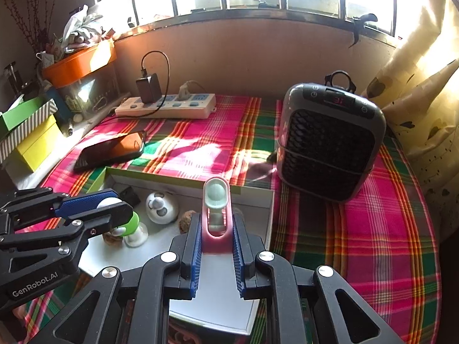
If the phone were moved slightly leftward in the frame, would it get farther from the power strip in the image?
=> yes
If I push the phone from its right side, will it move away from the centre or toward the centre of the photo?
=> away from the centre
